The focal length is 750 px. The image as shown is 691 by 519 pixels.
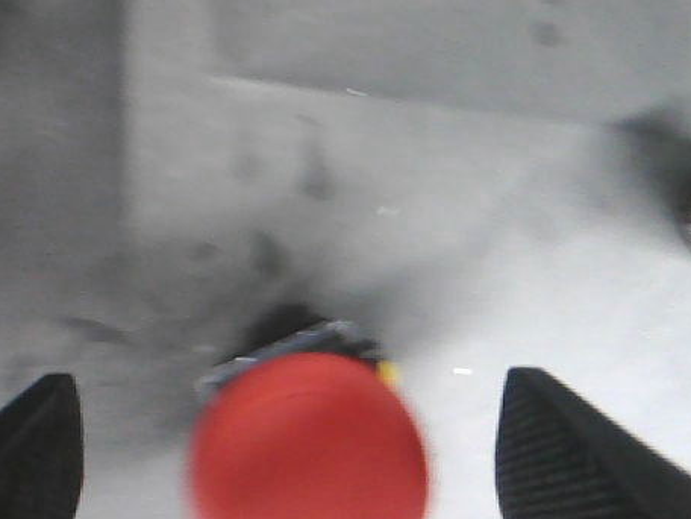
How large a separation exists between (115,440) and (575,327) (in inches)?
4.79

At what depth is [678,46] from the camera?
0.674 feet

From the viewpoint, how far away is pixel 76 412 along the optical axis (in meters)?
0.117

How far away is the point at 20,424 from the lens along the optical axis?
96 mm

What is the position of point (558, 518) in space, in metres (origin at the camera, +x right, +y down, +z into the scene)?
(0.027, 0.033, 0.101)

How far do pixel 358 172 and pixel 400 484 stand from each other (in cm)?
9.7

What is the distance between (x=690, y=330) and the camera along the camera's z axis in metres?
0.204

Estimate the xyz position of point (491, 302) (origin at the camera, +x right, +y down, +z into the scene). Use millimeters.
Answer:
(38, 11, 199)

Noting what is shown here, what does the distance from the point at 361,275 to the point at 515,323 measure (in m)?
0.042

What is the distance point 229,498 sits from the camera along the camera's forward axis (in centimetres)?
11.7

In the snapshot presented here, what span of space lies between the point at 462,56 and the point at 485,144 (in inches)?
0.95

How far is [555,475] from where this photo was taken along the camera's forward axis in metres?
0.101

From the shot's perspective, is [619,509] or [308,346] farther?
[308,346]

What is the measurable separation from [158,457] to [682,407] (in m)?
0.136

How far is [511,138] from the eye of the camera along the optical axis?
0.201 metres

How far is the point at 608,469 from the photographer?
3.53 inches

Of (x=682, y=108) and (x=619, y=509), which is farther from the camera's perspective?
(x=682, y=108)

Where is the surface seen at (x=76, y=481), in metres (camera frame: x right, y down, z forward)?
(-0.042, 0.035, 0.116)

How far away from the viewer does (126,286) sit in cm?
19.0

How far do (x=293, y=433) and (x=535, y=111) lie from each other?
0.122 metres
